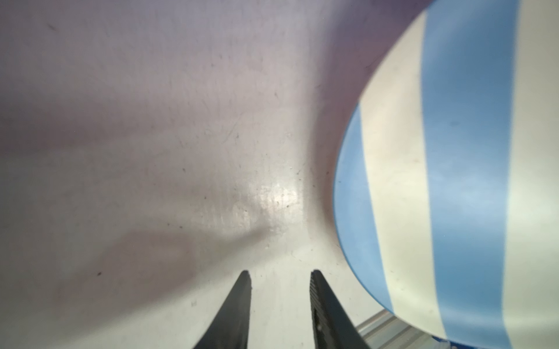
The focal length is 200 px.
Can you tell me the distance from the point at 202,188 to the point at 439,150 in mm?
118

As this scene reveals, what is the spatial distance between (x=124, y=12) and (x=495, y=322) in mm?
245

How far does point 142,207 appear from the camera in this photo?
8.8 cm

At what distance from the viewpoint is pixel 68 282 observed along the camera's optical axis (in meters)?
0.083

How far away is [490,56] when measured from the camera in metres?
0.077

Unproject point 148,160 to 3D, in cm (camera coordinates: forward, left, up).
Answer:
(8.6, 5.8, 0.5)

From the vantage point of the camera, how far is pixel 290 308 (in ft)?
0.462

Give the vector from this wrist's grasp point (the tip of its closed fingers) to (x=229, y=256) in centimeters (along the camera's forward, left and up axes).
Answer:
(1.8, 2.9, 0.5)

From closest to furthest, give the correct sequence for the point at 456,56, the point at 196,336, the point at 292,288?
1. the point at 456,56
2. the point at 196,336
3. the point at 292,288

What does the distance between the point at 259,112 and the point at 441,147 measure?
0.090m

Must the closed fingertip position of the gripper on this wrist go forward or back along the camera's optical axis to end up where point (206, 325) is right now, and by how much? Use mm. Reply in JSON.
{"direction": "forward", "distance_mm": 20}

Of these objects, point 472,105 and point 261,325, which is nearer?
point 472,105

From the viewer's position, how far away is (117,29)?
0.073 m

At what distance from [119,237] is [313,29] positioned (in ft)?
0.436

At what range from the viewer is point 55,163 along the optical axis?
7.3 cm

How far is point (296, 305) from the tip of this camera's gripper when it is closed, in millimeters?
64

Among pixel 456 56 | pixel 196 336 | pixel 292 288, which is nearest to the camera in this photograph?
pixel 456 56

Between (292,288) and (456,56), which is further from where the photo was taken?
(292,288)

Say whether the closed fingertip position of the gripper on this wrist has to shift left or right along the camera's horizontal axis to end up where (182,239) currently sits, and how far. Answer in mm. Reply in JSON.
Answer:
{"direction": "left", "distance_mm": 49}

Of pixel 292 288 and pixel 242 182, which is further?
pixel 292 288

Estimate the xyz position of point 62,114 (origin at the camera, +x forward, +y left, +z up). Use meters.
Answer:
(0.071, 0.080, 0.019)

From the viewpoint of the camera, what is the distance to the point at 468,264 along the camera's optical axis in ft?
0.378

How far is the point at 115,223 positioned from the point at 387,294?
6.09 inches

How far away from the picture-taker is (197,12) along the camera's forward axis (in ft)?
0.269

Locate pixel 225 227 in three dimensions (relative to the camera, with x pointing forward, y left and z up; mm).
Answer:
(107, 31, -29)

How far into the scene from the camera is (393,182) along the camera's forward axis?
0.105m

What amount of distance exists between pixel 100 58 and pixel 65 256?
75 millimetres
